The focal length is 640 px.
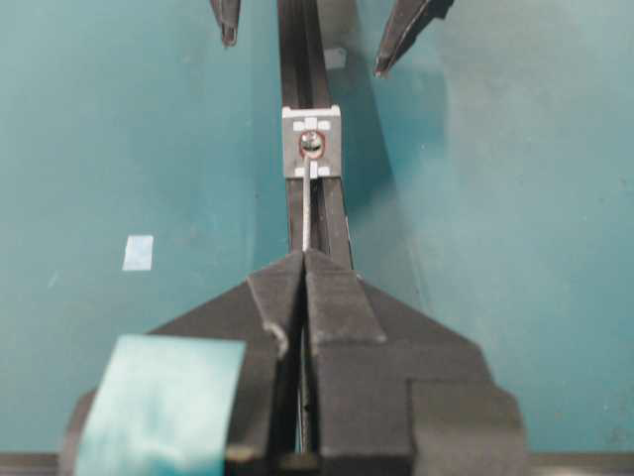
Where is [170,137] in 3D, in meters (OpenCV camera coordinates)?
(-0.067, -0.051, 0.301)

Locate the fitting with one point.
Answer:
[312, 142]

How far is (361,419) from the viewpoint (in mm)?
79

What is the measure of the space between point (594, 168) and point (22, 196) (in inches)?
9.90

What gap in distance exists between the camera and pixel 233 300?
0.372ft

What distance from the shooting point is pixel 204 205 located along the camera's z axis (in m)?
0.272

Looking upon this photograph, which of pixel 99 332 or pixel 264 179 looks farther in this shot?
pixel 264 179

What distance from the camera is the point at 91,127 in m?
0.306

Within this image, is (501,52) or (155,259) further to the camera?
(501,52)

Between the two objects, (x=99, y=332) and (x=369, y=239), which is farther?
(x=369, y=239)

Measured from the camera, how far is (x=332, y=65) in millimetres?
342

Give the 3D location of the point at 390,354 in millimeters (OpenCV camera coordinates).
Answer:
(11, 15, 89)

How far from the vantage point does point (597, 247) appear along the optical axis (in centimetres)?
25.7

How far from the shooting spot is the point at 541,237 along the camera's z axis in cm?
26.1

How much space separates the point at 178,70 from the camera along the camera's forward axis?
33.7 cm

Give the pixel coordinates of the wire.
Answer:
(308,213)

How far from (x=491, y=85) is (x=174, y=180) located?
168mm

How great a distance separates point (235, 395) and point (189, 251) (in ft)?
0.589

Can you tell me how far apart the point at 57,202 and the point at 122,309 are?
0.067 metres
